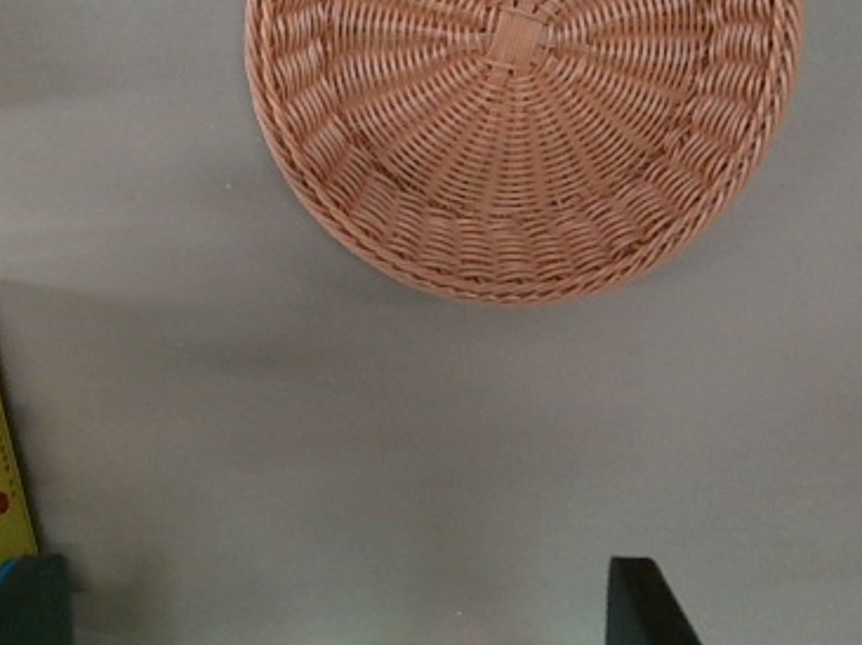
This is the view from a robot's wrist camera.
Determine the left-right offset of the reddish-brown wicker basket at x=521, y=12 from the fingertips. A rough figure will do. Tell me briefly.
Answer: For the reddish-brown wicker basket: 76 millimeters to the right.
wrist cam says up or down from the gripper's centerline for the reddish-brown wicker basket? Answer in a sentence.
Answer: Move the hand up.
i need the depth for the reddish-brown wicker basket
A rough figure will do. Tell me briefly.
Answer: Close to 520 millimeters.
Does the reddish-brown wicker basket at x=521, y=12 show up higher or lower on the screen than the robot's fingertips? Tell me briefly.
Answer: The reddish-brown wicker basket at x=521, y=12 is higher in the image.
